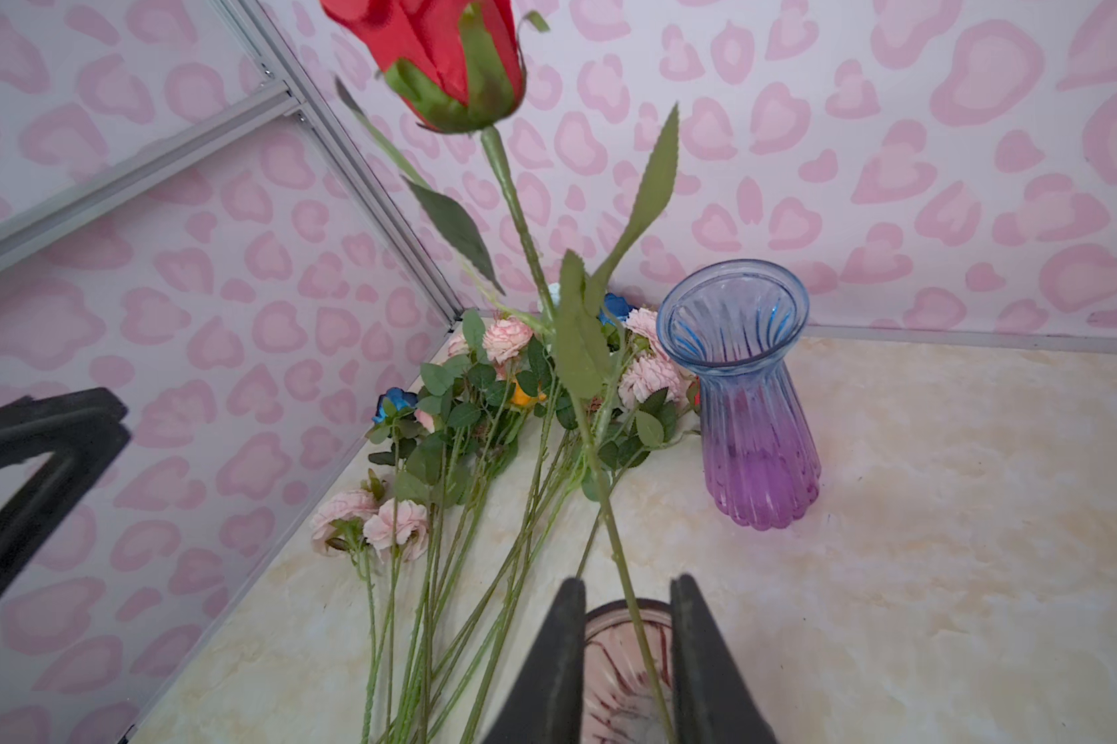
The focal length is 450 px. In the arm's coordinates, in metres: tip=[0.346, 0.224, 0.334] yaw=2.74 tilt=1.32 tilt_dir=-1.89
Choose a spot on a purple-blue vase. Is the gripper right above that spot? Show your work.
Purple-blue vase: pixel (768, 448)
Spot straight below the gripper: below the picture
Gap right in the picture: about 0.050 m
Gap up in the picture: about 0.166 m
Picture right, in the arm's axes = (cos(yaw), sin(yaw)) = (cos(2.74), sin(2.74)) = (-0.920, 0.391)
Picture up, in the arm's axes = (-sin(yaw), cos(yaw)) = (-0.391, -0.920)
Move = gap right * picture right + gap up * picture up = 0.050 * (-0.920, 0.391) + 0.166 * (-0.391, -0.920) = (-0.111, -0.133) m
New position = tip + move = (0.346, 0.224) + (-0.111, -0.133) = (0.235, 0.091) m
Length of the move = sqrt((-0.111)^2 + (-0.133)^2) = 0.173 m
Lined up (within 0.02 m)? 0.173 >= 0.02, so no
